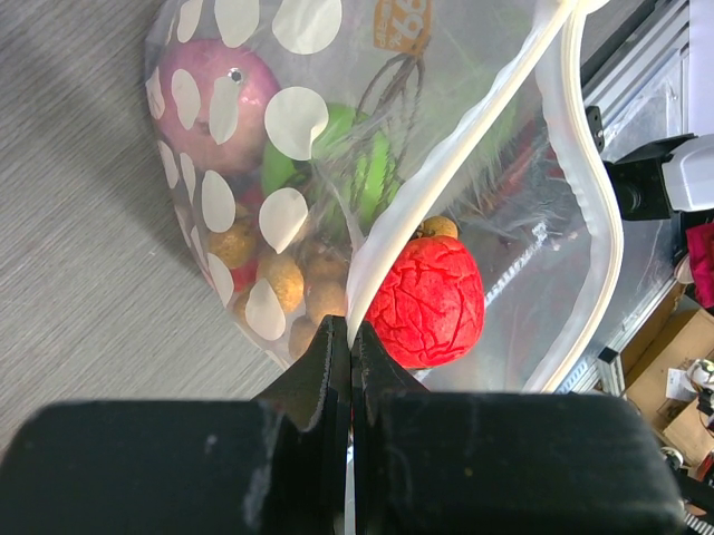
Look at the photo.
[request] Tell me the distance between the camera and the red fruit @ (427, 311). I need it in meters.
[reply] Maybe 0.199 m.
[request] Figure out whether the red fruit @ (427, 311) lies left or right of the hand.
[reply] Pretty sure it's right.
